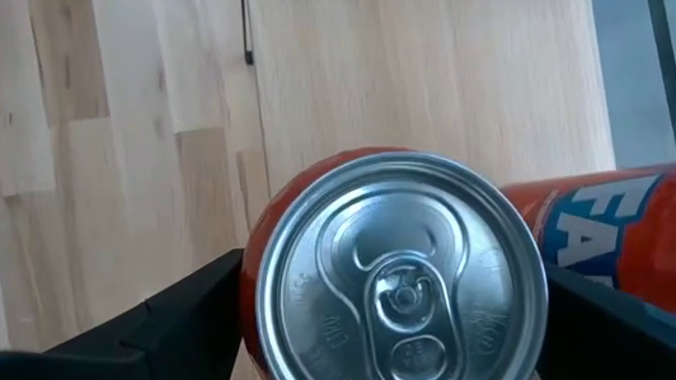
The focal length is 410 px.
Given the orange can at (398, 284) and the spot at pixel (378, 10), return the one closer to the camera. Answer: orange can at (398, 284)
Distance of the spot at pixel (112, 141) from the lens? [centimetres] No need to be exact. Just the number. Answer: 32
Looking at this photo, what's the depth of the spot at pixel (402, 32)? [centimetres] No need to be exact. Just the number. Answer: 21
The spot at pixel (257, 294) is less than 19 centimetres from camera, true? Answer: yes
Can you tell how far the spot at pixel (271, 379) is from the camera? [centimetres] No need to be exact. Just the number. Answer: 8
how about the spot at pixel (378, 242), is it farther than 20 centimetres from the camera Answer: no
